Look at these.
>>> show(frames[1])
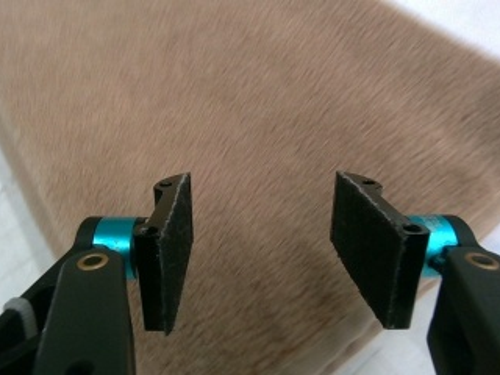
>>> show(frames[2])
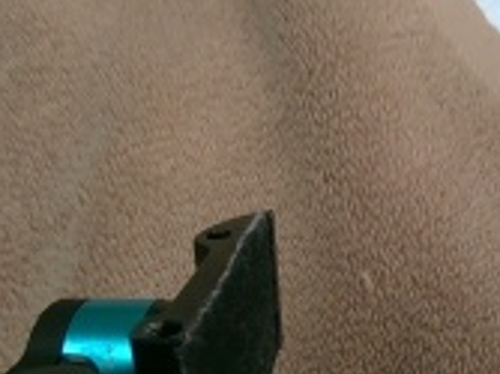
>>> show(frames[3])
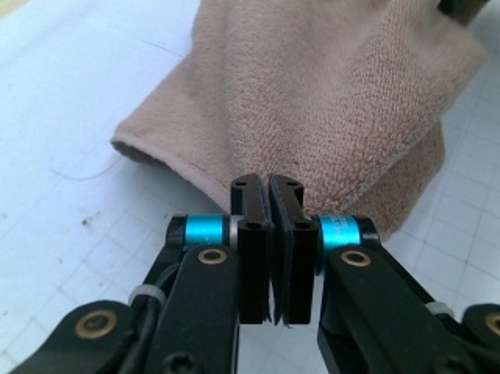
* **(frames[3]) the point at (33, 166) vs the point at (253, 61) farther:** the point at (33, 166)
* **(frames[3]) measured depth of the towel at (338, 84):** 167 mm
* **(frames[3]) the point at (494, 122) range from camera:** 256 mm
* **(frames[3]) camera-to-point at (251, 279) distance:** 81 mm
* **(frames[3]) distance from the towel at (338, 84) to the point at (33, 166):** 212 mm
